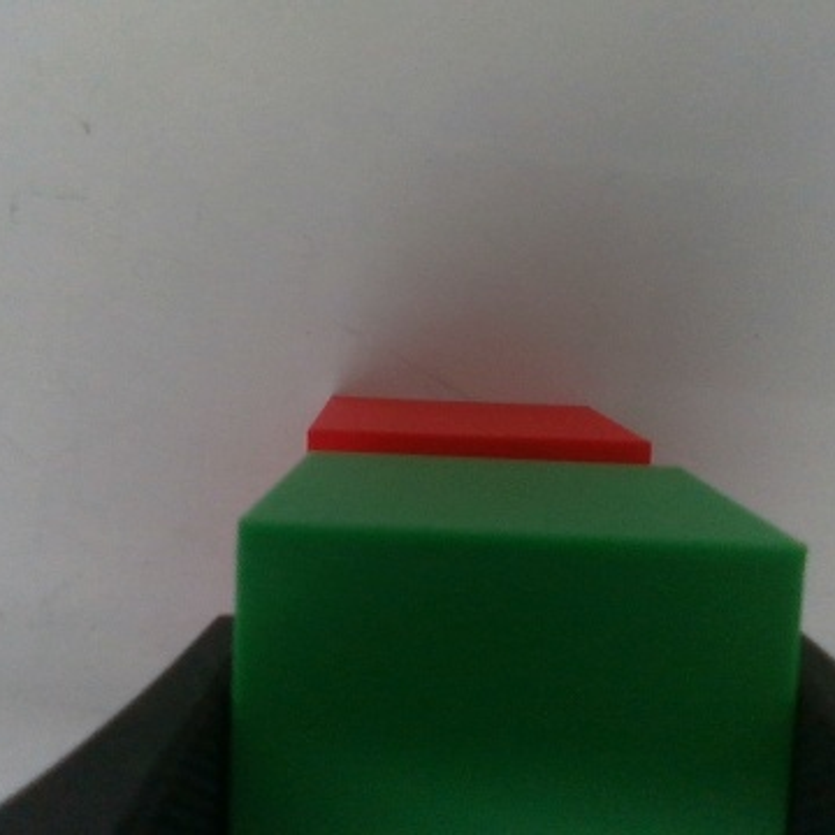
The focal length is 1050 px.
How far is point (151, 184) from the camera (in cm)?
18.4
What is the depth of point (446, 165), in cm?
18.5
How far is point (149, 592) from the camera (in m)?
0.19
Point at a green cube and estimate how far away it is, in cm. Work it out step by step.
Pixel: (520, 618)
Edge pixels: (235, 644), (799, 644)
Apparent span = 799 - 235 = 564 px
Actual span ≈ 4.9 cm
Distance from the camera = focal length * actual span / apparent span = 1050 * 4.9 / 564 = 9.1 cm
